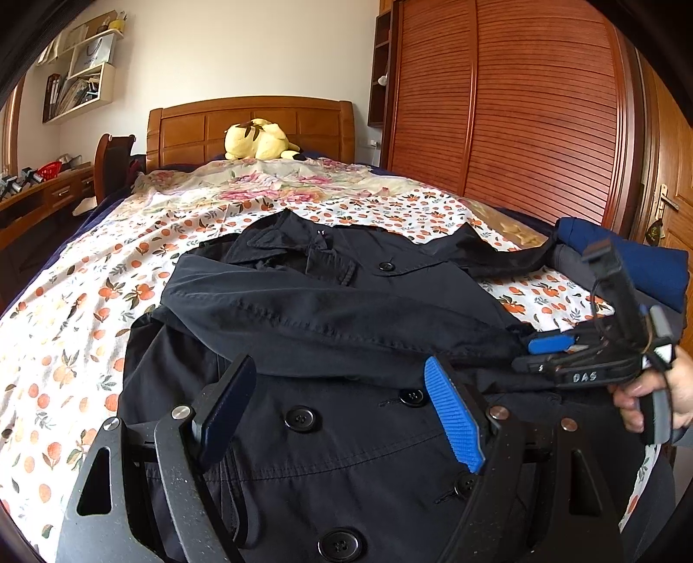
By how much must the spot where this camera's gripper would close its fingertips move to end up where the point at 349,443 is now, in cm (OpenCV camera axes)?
(0.8, 6.8, 3.0)

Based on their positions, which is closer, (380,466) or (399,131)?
(380,466)

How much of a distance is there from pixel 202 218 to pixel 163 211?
8.88 inches

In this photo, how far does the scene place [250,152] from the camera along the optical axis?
1.302m

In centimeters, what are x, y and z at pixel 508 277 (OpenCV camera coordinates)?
(30.5, -2.6, 41.0)

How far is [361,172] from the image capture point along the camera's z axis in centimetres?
133.5

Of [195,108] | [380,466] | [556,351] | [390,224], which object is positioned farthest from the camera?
[195,108]

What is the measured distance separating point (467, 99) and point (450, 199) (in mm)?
576

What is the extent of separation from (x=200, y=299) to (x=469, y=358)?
0.270 metres

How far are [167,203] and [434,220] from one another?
861 mm

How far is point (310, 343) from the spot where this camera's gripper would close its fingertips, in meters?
0.102

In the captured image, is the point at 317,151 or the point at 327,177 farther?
the point at 317,151

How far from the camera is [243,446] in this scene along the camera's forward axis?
149mm

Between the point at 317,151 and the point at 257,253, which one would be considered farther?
the point at 317,151

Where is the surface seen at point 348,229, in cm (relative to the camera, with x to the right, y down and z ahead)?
(1.7, -11.3, 48.2)

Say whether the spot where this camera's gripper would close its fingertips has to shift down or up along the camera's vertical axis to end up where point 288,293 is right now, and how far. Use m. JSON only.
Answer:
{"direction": "up", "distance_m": 0.033}

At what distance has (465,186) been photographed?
38.76 inches

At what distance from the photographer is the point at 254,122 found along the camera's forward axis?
1.254 metres

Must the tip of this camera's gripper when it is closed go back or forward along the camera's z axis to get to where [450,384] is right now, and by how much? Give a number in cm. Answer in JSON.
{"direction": "back", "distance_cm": 4.2}

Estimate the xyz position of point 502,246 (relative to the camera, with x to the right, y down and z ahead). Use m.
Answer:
(0.382, -0.105, 0.535)

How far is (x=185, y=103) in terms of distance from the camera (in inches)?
45.18

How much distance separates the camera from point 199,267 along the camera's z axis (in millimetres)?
325

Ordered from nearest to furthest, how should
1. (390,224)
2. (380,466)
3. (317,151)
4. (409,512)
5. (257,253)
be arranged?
(409,512) < (380,466) < (257,253) < (390,224) < (317,151)

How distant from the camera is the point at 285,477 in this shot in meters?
0.133

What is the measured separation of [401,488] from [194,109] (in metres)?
1.835

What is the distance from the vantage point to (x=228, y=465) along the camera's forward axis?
5.23 inches

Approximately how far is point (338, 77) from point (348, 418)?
2.023 meters
